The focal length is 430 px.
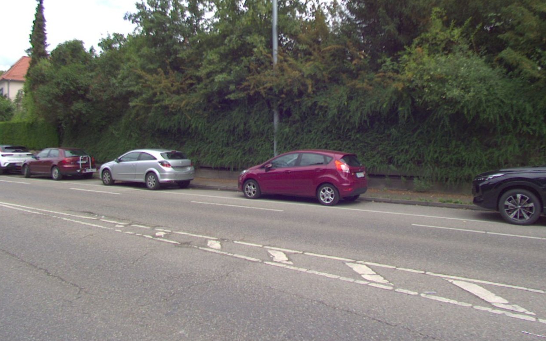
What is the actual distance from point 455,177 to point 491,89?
108 inches

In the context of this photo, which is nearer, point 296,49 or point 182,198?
point 182,198

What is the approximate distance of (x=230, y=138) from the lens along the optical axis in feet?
56.5

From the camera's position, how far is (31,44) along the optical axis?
3050 cm

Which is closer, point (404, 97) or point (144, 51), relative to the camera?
point (404, 97)

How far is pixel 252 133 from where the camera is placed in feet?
54.9

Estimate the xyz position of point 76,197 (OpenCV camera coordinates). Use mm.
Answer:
(-5730, 763, 12517)

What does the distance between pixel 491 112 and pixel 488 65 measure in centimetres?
127

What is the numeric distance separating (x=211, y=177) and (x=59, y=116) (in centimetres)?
1210

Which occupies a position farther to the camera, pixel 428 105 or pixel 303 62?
pixel 303 62

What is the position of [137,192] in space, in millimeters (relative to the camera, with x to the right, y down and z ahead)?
(-4517, 686, 14313)

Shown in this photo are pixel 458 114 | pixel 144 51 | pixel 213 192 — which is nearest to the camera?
pixel 458 114

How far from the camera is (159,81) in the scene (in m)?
19.4

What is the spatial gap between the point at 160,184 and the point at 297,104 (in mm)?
5590

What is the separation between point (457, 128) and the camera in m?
12.6

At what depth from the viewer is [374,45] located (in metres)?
14.0

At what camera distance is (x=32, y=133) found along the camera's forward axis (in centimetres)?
2615

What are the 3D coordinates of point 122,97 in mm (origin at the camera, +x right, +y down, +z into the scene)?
(-7524, -3557, 21123)

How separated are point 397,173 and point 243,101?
622 centimetres

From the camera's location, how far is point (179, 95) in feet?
57.7

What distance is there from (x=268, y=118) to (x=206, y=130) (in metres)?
2.99

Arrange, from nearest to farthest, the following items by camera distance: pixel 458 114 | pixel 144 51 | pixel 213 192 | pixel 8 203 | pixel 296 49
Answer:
pixel 8 203 < pixel 458 114 < pixel 213 192 < pixel 296 49 < pixel 144 51

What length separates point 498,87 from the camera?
453 inches
